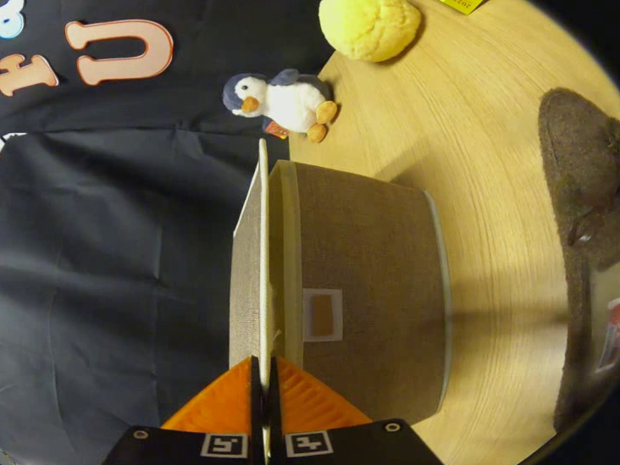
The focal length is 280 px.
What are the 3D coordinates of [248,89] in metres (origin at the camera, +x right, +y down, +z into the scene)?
(-0.101, -0.309, 0.447)

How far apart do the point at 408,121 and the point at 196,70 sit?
0.678m

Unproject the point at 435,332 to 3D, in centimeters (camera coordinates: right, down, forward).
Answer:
(11.8, 9.9, 21.9)

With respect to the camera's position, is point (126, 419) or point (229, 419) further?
point (126, 419)

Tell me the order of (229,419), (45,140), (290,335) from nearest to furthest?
(229,419)
(290,335)
(45,140)

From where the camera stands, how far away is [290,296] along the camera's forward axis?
0.166 metres

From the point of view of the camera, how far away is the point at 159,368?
66.6 cm

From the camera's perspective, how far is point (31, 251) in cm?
61.4

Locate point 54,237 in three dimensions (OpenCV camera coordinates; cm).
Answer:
(-88.4, 0.7, 67.1)

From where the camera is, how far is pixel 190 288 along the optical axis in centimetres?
79.8

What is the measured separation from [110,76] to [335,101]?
0.711 m

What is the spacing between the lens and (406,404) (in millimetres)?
184

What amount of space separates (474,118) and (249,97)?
1.284 feet

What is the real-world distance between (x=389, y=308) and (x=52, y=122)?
1317mm

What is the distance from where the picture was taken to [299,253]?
17.8 centimetres

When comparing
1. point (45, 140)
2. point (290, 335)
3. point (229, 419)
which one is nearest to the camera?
point (229, 419)

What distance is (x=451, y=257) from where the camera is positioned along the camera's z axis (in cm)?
25.5

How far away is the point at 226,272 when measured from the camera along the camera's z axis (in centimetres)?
85.7

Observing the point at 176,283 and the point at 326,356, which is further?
the point at 176,283

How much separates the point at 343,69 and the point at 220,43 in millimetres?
356

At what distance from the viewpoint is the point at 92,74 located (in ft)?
1.730

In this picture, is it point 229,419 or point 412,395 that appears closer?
point 229,419

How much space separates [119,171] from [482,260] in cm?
110.5
